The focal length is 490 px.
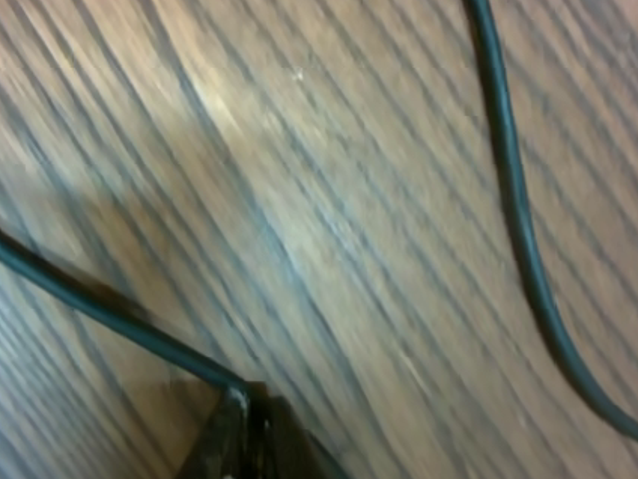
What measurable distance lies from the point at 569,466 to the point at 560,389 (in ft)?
0.06

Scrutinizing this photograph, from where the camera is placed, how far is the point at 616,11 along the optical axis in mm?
127

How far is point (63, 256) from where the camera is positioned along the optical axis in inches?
3.46

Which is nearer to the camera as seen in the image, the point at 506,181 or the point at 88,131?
the point at 88,131

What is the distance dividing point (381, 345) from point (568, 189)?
0.194 ft

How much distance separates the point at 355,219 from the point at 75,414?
6.9 centimetres

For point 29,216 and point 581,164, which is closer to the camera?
point 29,216

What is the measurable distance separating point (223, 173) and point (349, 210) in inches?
1.10

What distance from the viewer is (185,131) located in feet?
0.31

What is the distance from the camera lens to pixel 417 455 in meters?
0.11

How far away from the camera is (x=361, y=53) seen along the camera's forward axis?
0.11m

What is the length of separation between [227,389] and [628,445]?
0.10 meters

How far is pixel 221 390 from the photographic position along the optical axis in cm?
9.7

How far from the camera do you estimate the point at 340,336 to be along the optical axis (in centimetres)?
10.6

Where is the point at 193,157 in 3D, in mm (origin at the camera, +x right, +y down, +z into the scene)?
(-25, -16, 96)

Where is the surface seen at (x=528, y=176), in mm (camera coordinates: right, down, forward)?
(48, -15, 120)

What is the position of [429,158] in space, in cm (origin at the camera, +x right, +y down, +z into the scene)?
(2.4, -1.8, 11.2)

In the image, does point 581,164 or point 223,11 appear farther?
point 581,164

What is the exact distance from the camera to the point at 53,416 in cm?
8.7

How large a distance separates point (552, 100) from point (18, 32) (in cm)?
11.7

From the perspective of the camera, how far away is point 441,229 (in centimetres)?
11.3
